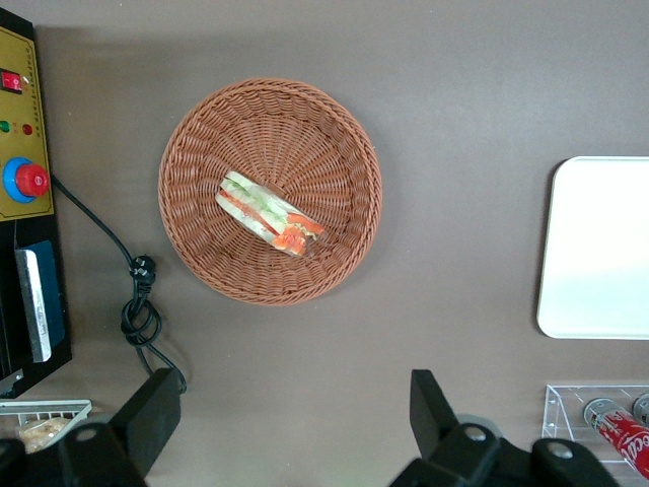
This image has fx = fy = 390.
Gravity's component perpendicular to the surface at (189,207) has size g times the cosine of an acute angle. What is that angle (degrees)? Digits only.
57
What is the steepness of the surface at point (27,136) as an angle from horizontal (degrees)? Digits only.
87
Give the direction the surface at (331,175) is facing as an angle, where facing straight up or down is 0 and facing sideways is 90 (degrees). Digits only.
5
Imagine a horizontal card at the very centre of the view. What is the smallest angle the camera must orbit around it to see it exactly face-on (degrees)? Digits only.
11
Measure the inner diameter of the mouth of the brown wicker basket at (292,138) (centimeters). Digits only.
27.3
